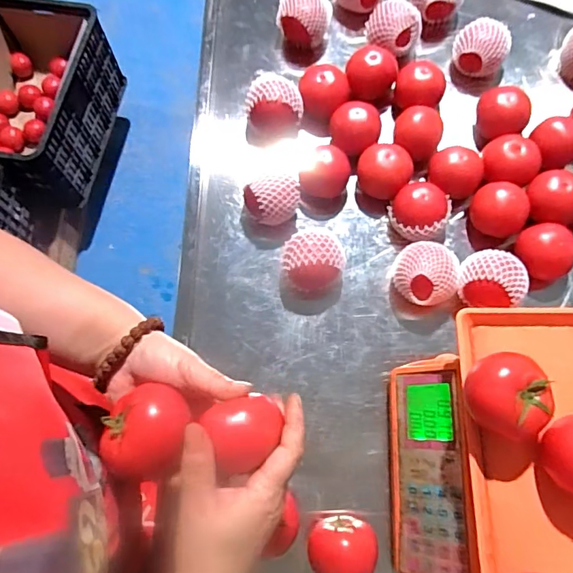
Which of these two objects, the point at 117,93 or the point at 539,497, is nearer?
the point at 539,497

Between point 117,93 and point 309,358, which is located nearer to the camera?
point 309,358

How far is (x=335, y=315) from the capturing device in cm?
57.0

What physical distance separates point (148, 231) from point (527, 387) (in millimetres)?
1325

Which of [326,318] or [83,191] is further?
[83,191]

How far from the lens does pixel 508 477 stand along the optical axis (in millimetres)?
403

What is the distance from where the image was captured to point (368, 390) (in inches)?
21.40

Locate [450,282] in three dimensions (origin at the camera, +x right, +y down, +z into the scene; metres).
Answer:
(0.187, -0.005, 0.534)

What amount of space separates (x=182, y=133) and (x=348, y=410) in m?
1.317

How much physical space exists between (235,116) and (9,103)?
1.032m

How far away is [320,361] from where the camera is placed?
0.556 meters

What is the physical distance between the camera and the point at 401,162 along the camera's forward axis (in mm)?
583

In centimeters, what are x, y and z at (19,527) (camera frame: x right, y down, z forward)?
(-13.4, 12.1, 23.5)

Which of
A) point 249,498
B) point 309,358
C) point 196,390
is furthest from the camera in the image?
point 309,358

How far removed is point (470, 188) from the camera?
59.3 cm

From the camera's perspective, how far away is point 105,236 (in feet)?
4.818

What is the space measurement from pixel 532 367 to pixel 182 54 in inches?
66.75

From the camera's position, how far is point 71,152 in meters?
1.263

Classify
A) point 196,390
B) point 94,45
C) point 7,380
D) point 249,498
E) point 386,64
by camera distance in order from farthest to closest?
point 94,45 → point 386,64 → point 196,390 → point 249,498 → point 7,380

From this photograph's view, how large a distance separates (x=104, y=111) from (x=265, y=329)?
1.145m

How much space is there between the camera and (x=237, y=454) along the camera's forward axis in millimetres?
347

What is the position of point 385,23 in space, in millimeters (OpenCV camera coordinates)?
(137, -363, 648)

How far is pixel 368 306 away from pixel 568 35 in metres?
0.487
